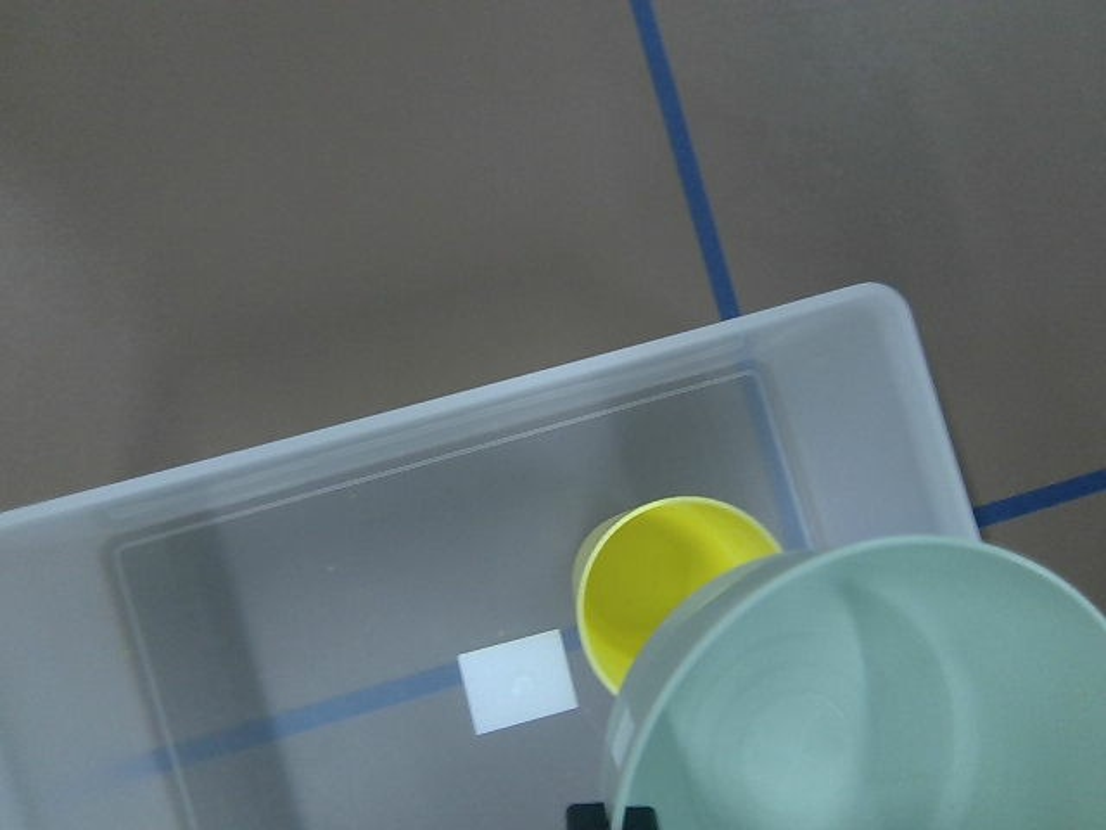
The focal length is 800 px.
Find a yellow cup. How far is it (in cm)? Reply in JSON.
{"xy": [659, 552], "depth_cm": 35.6}
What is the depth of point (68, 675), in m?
0.33
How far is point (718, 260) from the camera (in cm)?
37.3
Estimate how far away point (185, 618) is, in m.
0.33
